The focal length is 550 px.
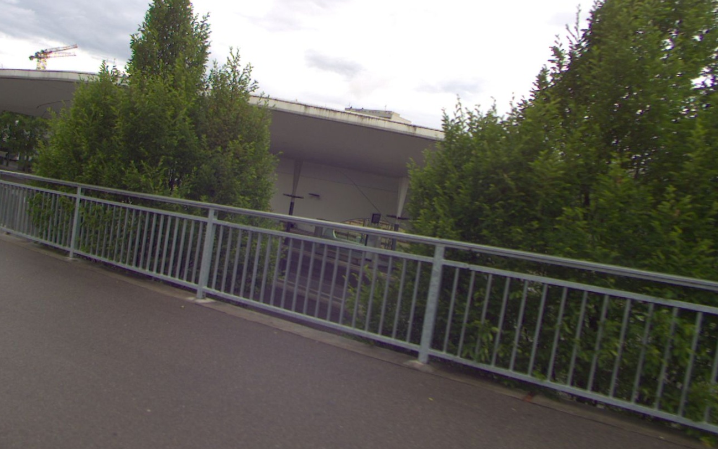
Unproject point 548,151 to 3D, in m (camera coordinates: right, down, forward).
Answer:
(1.53, -0.58, 4.66)

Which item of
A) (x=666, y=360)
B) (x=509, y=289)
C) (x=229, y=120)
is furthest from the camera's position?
(x=229, y=120)

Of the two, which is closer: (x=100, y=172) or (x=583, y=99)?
(x=583, y=99)

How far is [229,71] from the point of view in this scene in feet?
25.1

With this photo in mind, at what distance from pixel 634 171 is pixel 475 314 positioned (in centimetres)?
171

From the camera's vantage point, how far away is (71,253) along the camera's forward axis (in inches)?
272

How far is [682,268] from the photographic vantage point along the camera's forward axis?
394 centimetres

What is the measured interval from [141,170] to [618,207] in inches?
207

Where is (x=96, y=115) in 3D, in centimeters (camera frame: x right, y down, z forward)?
(-345, -137, 680)

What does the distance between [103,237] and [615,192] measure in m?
5.66

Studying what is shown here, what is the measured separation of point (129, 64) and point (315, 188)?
48145 millimetres

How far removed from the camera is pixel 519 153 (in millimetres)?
4509

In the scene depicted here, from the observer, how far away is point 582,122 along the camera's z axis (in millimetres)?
4995

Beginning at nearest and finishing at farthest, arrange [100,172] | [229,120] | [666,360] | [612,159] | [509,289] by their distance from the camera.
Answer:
[666,360] → [509,289] → [612,159] → [100,172] → [229,120]

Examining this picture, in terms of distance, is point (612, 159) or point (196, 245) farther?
point (196, 245)

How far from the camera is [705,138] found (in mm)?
4029

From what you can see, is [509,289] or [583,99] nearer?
[509,289]

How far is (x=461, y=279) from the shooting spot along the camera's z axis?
465cm

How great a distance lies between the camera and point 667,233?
4.03 metres

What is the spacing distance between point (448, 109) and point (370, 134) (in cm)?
1148

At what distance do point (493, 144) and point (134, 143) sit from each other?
4.31m

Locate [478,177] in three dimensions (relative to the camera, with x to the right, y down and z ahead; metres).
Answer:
(1.01, -0.39, 4.81)

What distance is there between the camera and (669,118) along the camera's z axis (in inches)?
172
